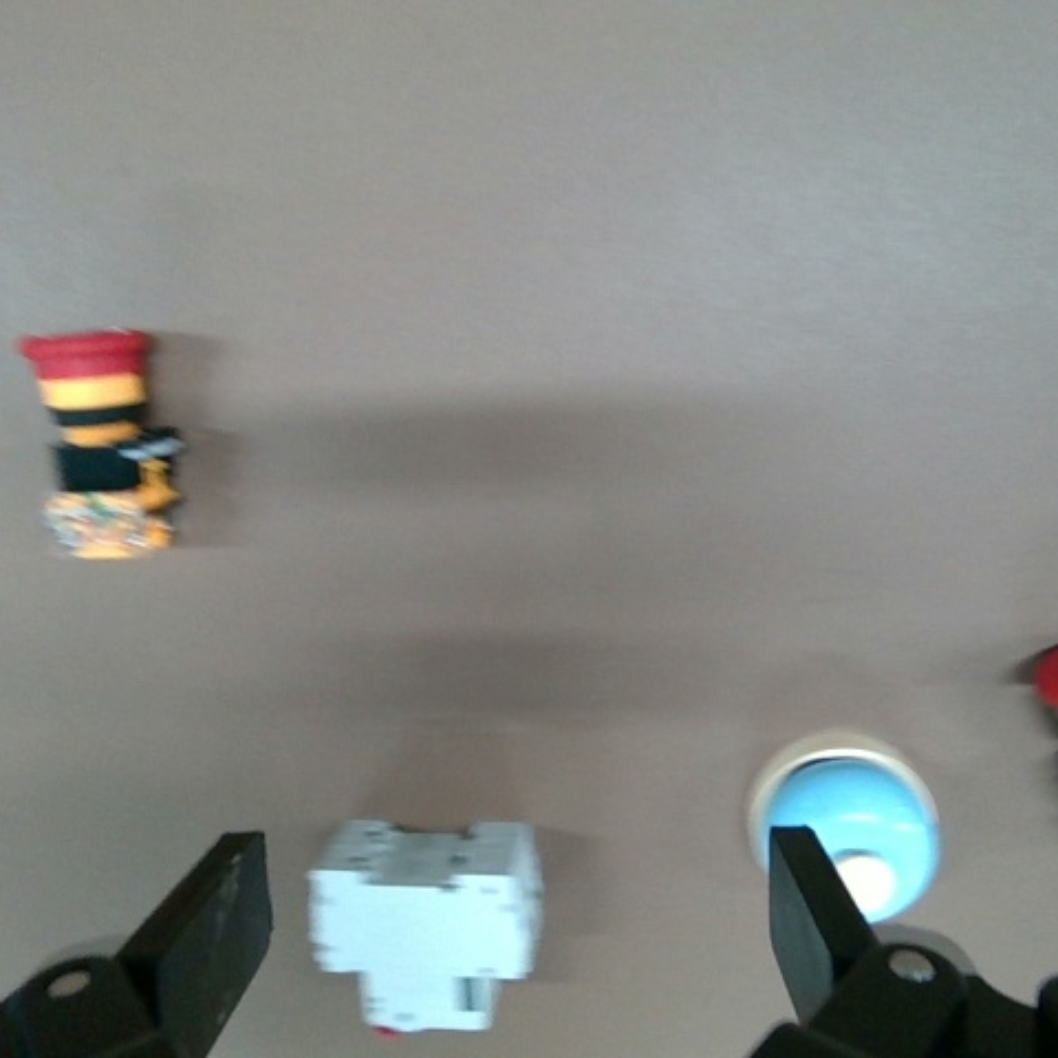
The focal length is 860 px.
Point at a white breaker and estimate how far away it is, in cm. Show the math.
Location: (428, 915)
Edge pixels: (311, 925), (538, 925)
Size in pixels = 538 − 311 = 227 px
Actual size ≈ 8.3 cm
Depth = focal length × actual size / size in pixels = 860 × 8.3 / 227 = 31.4 cm
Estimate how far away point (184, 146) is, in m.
0.288
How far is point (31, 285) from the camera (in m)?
0.303
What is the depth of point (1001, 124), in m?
0.261
